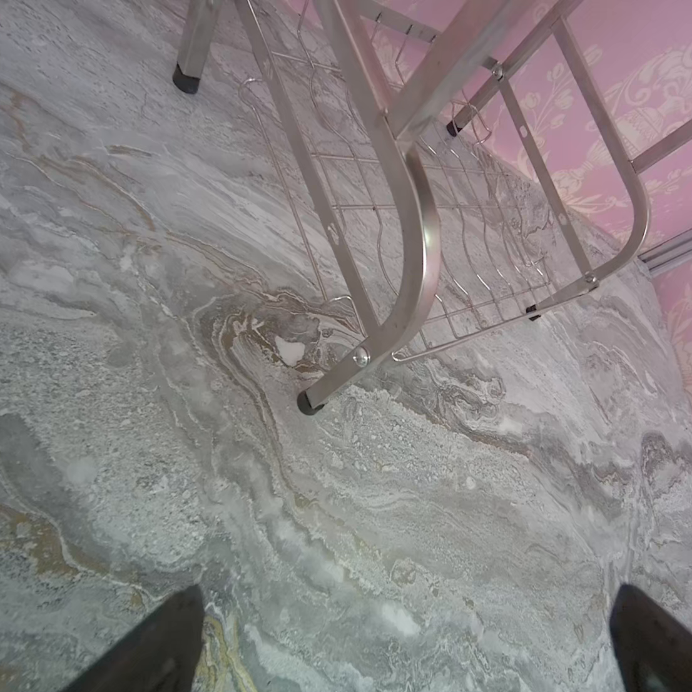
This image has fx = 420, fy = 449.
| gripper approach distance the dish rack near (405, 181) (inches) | 4.8 |
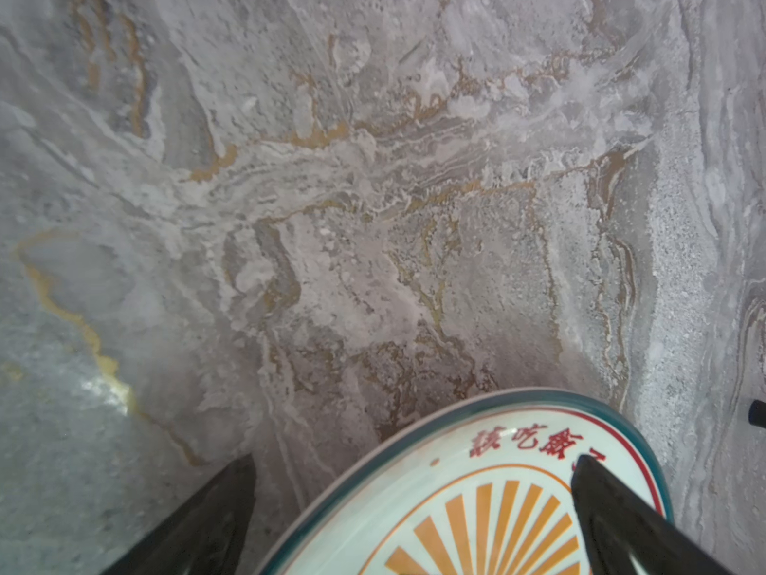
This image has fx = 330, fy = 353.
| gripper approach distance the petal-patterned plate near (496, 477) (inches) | 0.6 |
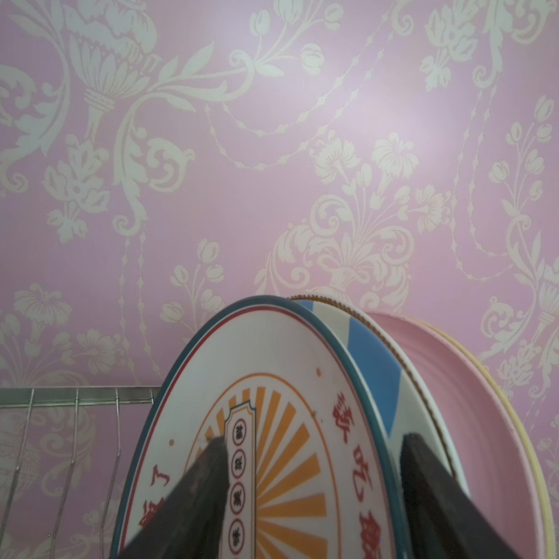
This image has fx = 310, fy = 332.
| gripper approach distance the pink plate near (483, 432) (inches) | 2.1 |
